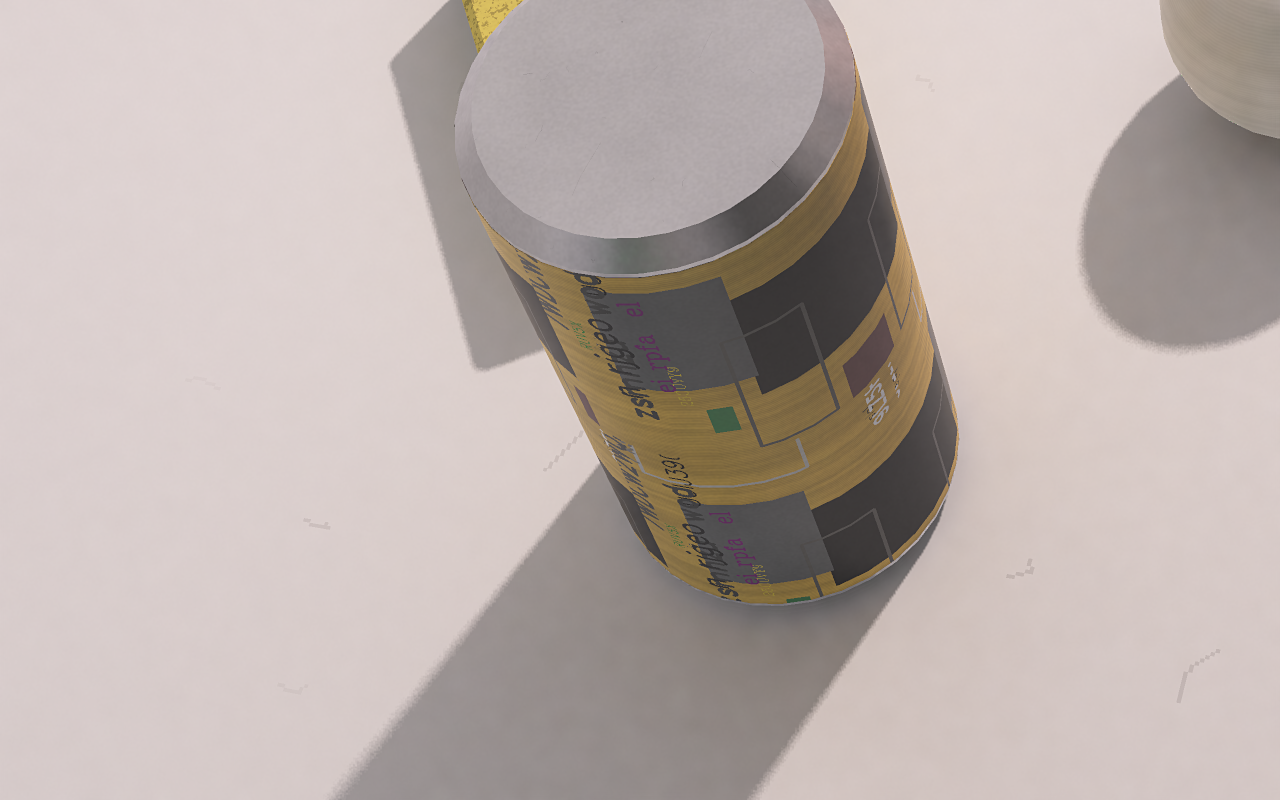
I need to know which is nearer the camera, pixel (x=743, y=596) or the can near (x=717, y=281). The can near (x=717, y=281).
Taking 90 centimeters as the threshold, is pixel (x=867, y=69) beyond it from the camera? no
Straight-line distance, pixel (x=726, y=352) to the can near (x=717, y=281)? That's roughly 2.0 centimeters.
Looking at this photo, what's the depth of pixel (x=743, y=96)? 49.1 centimeters from the camera.
